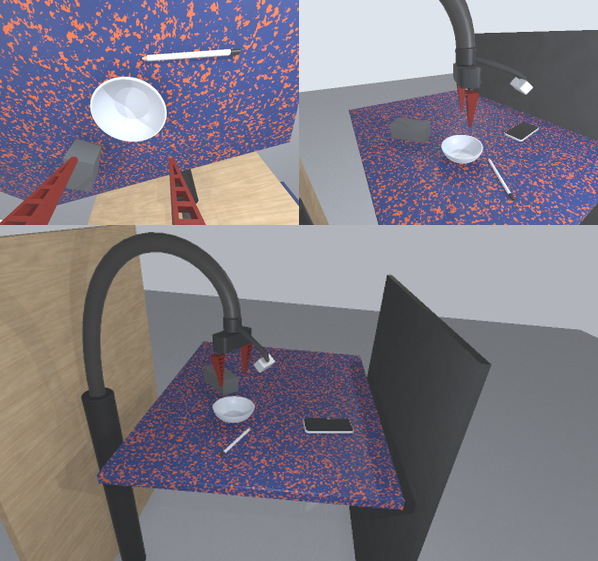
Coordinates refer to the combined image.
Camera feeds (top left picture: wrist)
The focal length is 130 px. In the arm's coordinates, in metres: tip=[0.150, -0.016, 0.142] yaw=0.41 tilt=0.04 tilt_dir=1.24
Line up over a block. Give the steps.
Block: at (84, 164)
Where the gripper would land: (135, 102)
Error right in the image ≈ -0.114 m
Error up in the image ≈ -0.117 m
Image right, in the arm's axes = (cos(yaw), sin(yaw)) = (cos(0.41), sin(0.41)) = (0.917, 0.399)
Image up, in the arm's axes = (-sin(yaw), cos(yaw)) = (-0.399, 0.917)
Move = error right · image right + error up · image up = -0.114 · (0.917, 0.399) + (-0.117) · (-0.399, 0.917) = (-0.058, -0.153) m
Goal = tip + move = (0.150, -0.016) + (-0.058, -0.153) = (0.092, -0.169) m
Length of the move = √((-0.058)² + (-0.153)²) = 0.164 m
Already lined up (within 0.02 m)? 0.164 ≥ 0.02, so no
